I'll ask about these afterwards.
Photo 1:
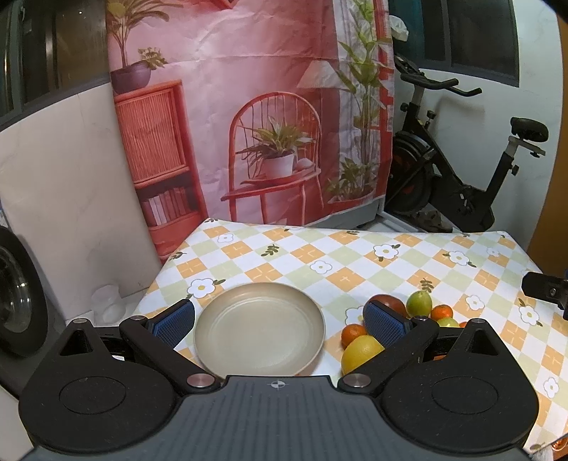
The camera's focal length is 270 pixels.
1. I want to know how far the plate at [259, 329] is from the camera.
403 millimetres
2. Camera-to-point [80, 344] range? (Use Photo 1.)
77 millimetres
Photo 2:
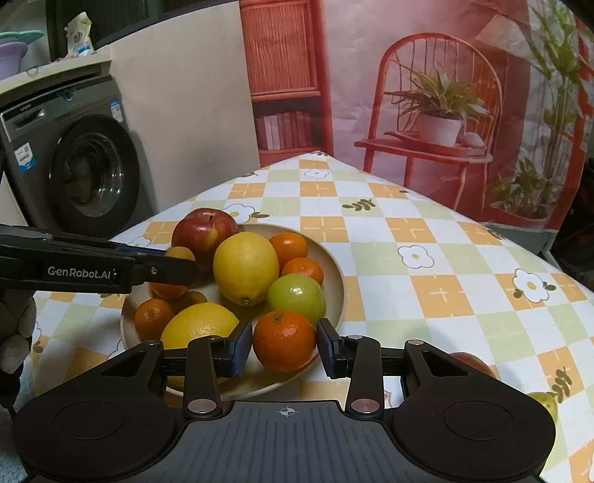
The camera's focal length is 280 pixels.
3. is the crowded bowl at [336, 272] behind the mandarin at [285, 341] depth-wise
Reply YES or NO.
YES
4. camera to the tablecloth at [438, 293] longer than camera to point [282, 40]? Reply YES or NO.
NO
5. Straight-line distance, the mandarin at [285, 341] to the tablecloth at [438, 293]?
178 millimetres
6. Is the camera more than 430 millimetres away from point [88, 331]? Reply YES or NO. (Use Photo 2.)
NO
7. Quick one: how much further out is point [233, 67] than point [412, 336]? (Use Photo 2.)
617 millimetres
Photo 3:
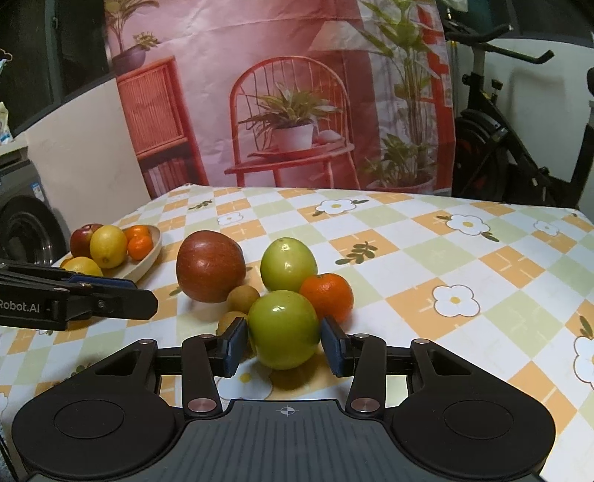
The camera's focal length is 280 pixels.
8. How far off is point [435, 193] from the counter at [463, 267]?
1041 millimetres
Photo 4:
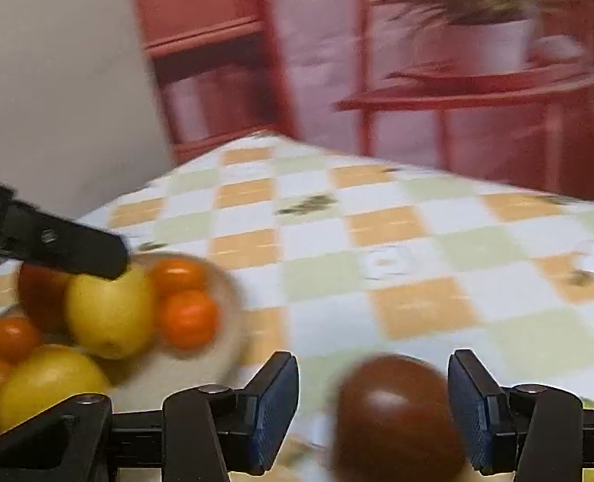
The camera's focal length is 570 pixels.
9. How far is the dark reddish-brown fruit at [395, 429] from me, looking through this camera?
191 millimetres
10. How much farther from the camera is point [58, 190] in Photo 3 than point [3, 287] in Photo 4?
506 millimetres
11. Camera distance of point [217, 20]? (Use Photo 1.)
616 millimetres
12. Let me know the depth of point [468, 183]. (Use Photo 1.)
1276 millimetres
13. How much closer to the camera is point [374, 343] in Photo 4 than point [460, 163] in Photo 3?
716 millimetres
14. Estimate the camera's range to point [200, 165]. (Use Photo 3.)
833 millimetres
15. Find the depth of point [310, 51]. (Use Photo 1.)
833 millimetres
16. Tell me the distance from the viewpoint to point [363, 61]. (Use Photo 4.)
830 millimetres
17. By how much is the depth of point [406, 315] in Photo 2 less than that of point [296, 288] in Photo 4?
155 millimetres
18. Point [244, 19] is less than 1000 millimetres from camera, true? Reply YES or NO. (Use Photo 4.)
YES
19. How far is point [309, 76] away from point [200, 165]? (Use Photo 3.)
461 millimetres
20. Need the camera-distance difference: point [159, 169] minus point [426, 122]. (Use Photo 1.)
-398 millimetres
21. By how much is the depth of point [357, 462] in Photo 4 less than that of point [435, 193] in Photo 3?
877 millimetres
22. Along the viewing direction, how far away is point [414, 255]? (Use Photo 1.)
538 millimetres
